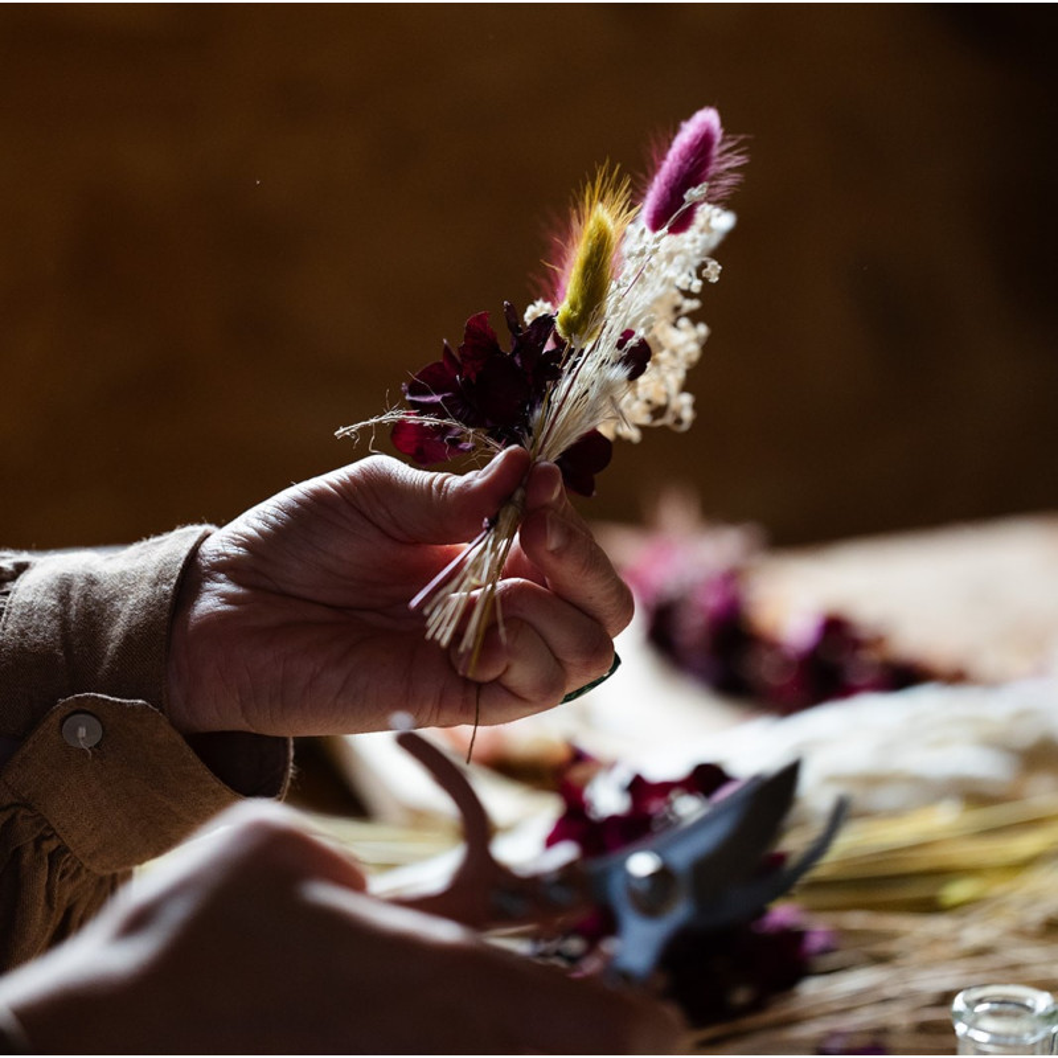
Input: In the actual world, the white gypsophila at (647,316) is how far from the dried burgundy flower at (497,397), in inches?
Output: It's about 1.7 in.
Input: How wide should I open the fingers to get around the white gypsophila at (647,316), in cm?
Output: I'd put it at 4.2 cm.
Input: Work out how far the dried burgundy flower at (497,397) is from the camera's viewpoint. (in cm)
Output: 48.5 cm from the camera.
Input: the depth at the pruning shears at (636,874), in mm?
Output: About 461 mm from the camera.
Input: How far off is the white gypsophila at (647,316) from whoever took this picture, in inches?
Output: Its depth is about 19.1 in.
